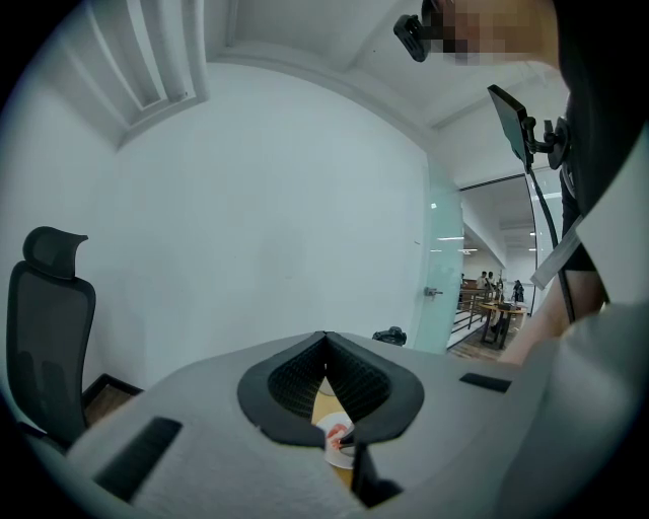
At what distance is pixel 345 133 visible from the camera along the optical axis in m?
0.94

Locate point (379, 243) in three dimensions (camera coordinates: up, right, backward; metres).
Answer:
(0.099, 0.384, -1.036)

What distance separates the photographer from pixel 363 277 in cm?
98.3

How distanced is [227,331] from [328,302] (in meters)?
0.58

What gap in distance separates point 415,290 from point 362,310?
1.898ft

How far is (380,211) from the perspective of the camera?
1.04 metres

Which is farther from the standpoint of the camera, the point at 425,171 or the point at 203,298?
the point at 425,171

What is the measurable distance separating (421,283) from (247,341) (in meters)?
1.38

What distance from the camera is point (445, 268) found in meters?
1.29

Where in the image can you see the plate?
(335,446)

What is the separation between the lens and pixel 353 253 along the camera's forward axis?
95.2cm

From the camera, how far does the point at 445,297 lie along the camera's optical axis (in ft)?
4.25

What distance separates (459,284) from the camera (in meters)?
1.42

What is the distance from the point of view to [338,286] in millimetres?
911

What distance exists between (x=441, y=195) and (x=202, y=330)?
2196 mm

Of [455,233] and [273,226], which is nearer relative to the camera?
[273,226]

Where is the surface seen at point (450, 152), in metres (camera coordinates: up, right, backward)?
(1.590, 1.893, -1.639)

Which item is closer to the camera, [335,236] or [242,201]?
[242,201]
